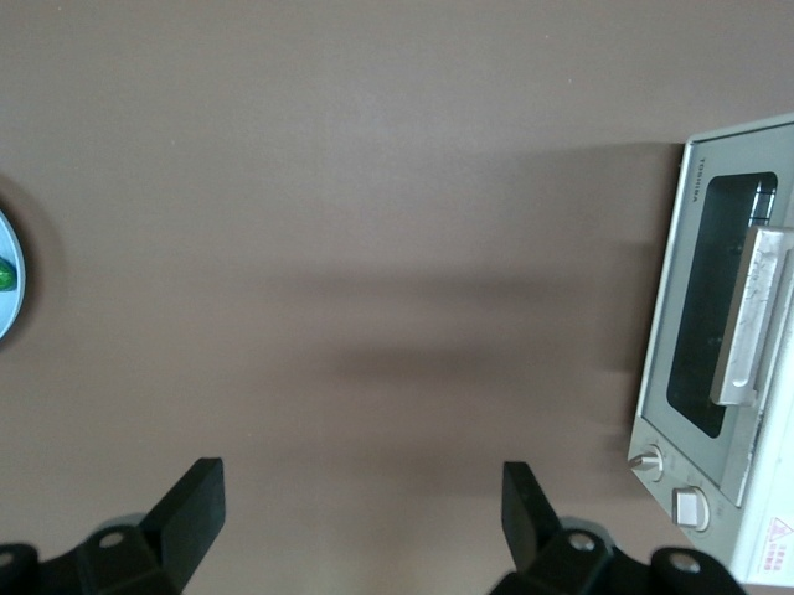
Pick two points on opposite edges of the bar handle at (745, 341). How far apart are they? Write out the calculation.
Actual size ≈ 13.2 cm
Edge pixels: (731, 404), (772, 227)
Apparent size = √((772 - 731)² + (404 - 227)²) = 182 px
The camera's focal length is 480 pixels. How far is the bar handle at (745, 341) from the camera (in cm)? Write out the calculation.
Depth = focal length · actual size / apparent size = 480 · 13.2 / 182 = 34.8 cm
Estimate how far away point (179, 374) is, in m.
0.555
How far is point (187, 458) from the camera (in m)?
0.576
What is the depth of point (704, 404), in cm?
42.2
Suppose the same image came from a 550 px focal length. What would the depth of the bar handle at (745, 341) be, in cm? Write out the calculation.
Depth = focal length · actual size / apparent size = 550 · 13.2 / 182 = 39.9 cm
